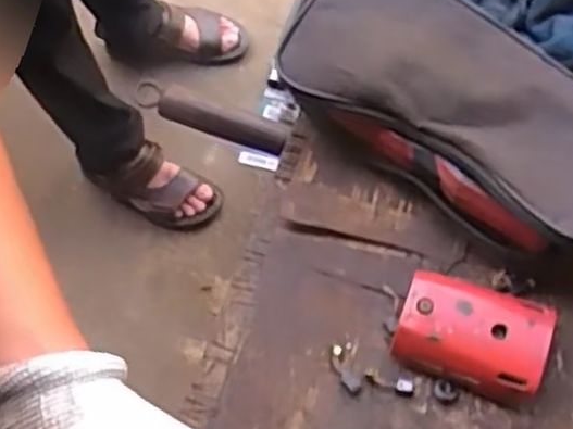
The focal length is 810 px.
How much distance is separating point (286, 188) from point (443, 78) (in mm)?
127

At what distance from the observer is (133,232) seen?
1375 mm

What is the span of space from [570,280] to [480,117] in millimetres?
119

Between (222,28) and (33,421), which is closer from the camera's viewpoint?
(33,421)

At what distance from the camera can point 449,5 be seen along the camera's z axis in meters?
0.508

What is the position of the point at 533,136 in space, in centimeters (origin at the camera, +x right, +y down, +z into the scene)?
(14.6, -4.6, 47.6)

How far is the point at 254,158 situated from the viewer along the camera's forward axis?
144.8 centimetres

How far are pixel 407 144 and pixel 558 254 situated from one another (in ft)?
0.397

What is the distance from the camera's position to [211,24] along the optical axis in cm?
153.2

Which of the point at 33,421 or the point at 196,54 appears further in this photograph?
the point at 196,54

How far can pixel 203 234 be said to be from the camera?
4.522 ft

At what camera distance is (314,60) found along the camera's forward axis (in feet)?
1.633

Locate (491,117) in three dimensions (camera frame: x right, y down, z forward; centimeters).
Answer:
(12.2, -5.8, 48.0)

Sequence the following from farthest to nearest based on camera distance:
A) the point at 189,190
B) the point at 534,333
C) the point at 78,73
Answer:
the point at 189,190 → the point at 78,73 → the point at 534,333

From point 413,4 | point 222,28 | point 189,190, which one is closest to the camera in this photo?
point 413,4

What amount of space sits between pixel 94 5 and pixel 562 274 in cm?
112.3

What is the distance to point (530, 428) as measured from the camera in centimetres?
46.6

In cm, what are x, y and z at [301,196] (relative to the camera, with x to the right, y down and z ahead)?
(1.0, -1.2, 53.3)

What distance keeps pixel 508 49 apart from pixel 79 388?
0.335 m

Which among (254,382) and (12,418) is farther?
(254,382)

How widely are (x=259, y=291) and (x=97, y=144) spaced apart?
85.9 centimetres

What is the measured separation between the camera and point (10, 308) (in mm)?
307

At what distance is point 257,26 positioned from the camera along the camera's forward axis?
5.012 ft
